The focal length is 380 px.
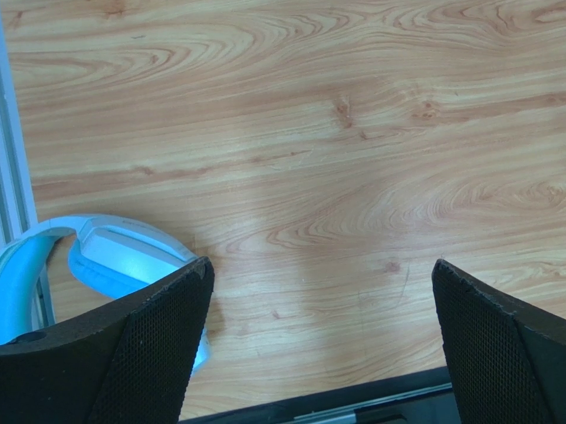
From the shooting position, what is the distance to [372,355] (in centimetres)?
39.5

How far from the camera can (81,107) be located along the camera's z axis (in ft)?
1.333

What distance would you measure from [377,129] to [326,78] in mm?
75

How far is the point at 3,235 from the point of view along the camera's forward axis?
1.403 ft

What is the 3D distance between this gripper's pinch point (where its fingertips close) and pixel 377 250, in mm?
263

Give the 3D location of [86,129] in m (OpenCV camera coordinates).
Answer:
(-0.196, -0.083, 0.406)

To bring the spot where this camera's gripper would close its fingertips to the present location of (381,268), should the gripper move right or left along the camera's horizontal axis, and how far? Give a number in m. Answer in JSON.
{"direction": "right", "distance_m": 0.090}

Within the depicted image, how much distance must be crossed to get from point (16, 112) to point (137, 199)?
158 millimetres

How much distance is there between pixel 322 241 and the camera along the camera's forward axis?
15.67 inches

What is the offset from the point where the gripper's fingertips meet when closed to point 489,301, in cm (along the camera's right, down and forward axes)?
(3.8, 0.2, -5.6)

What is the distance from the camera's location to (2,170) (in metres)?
0.429

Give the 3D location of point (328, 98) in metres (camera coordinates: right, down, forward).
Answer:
(0.048, -0.120, 0.400)

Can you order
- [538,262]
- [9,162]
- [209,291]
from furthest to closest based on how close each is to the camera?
1. [9,162]
2. [538,262]
3. [209,291]

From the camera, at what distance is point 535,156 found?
39.2cm

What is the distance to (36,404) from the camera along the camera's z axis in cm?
6.3

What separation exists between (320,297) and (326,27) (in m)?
0.283

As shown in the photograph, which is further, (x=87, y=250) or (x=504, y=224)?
(x=504, y=224)

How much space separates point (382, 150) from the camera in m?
0.397

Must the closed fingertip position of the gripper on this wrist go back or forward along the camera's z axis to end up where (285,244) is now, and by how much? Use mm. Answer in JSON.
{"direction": "forward", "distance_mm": 251}

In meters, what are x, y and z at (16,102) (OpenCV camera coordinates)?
(-0.273, -0.113, 0.423)

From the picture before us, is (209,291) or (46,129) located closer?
(209,291)

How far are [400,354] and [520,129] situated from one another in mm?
277

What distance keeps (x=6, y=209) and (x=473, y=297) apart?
471 mm

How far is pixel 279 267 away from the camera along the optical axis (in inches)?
15.71

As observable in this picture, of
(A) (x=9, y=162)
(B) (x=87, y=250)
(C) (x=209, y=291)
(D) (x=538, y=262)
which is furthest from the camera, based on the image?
(A) (x=9, y=162)

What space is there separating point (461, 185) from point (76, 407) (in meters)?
0.401

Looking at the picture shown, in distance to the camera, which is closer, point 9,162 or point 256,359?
point 256,359
